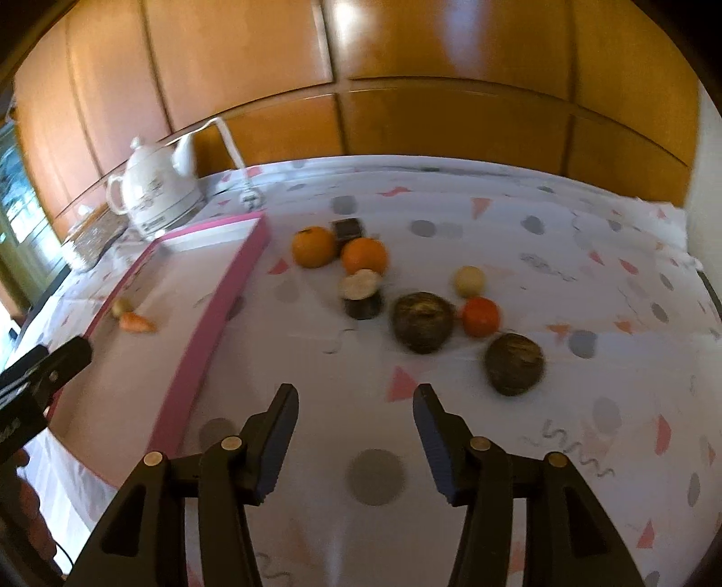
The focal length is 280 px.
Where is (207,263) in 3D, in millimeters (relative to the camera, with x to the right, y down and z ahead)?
(-171, -61, 286)

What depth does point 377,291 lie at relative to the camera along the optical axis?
0.204 m

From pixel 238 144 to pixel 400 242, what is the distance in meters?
0.402

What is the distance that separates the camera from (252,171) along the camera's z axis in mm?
427

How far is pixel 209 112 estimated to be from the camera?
374 mm

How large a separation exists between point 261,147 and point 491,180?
40.4 cm

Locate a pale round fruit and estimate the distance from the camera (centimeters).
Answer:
(468, 281), 21.0 centimeters

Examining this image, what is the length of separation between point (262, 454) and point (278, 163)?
0.472 m

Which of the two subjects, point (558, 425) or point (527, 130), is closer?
point (558, 425)

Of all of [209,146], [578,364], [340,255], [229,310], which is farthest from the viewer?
[209,146]

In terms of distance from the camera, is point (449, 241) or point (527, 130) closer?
point (449, 241)

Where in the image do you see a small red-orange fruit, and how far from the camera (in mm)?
[479, 316], 180 mm

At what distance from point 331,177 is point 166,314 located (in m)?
0.315

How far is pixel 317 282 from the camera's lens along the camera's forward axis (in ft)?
0.801

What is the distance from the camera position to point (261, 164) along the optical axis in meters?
0.456

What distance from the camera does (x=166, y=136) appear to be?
41.3cm

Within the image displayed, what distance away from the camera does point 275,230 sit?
0.309 metres

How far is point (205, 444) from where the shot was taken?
0.149 m

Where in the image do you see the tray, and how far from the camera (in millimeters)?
(217, 307), 203 millimeters

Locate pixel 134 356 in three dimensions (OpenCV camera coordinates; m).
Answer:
(-0.214, 0.040, 0.204)
